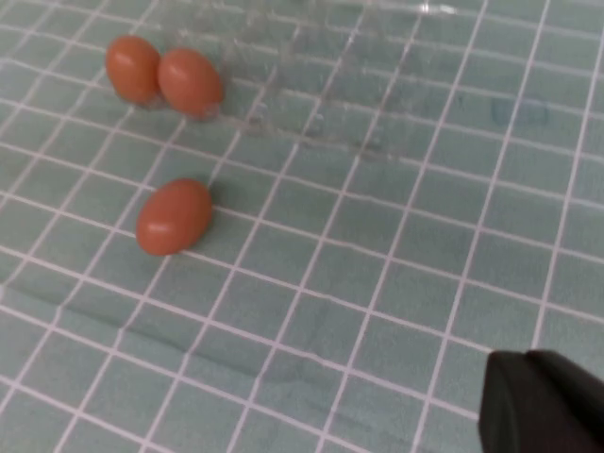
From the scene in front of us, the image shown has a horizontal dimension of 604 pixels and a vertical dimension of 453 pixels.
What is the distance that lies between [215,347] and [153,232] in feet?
0.27

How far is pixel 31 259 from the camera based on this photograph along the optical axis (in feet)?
1.32

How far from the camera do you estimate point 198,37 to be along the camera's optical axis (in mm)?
501

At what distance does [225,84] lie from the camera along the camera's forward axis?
46.8 cm

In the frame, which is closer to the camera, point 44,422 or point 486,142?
point 44,422

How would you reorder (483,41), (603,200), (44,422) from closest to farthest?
(44,422) → (603,200) → (483,41)

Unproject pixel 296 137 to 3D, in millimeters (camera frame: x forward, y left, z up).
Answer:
(433, 3, 77)

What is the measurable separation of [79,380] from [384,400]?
0.19 meters

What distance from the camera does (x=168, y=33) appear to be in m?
0.51

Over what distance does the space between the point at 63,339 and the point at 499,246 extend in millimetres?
287

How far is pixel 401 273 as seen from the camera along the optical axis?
36.9 centimetres

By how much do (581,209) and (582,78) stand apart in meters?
0.12

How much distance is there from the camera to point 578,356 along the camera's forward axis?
0.33 meters

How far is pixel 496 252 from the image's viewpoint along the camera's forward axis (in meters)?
0.37

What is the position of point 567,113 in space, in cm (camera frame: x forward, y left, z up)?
(41.8, -19.4, 9.1)

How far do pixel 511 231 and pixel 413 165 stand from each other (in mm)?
81

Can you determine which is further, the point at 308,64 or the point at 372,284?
the point at 308,64

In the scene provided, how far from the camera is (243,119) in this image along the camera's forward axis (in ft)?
1.47

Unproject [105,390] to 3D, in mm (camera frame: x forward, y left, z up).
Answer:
(350, 118, -92)

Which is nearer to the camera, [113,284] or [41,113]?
[113,284]

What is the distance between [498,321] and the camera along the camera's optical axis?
13.65 inches

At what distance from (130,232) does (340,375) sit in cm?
17.9

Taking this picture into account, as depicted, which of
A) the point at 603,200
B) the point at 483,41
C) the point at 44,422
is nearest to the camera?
the point at 44,422
